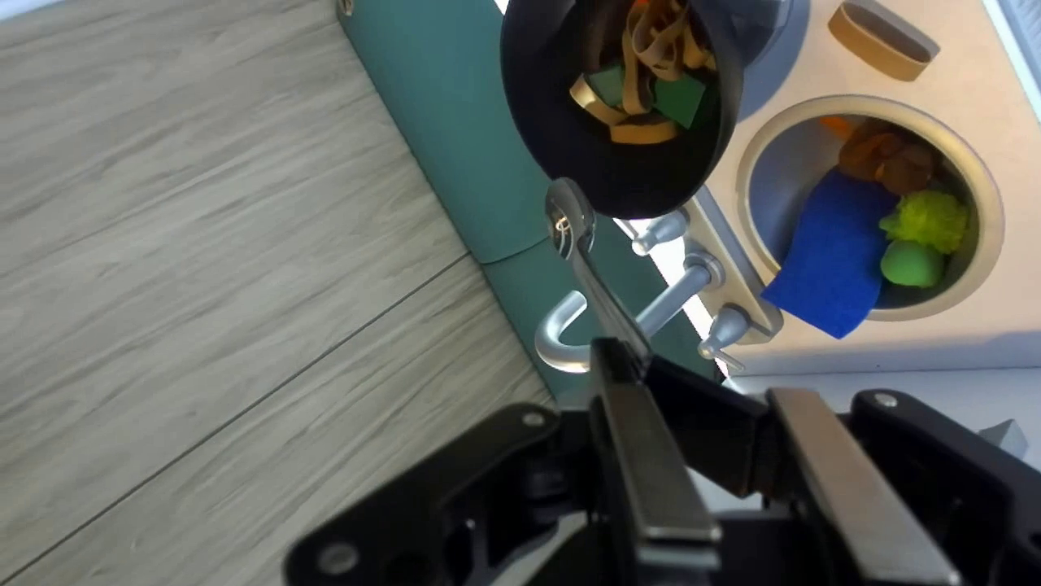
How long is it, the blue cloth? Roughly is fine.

4 in.

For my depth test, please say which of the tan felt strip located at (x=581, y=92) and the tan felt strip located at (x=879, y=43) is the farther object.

The tan felt strip located at (x=581, y=92).

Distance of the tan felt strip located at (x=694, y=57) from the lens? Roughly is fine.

14 in.

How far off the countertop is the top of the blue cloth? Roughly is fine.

1 in.

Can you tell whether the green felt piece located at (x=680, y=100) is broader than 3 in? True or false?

False.

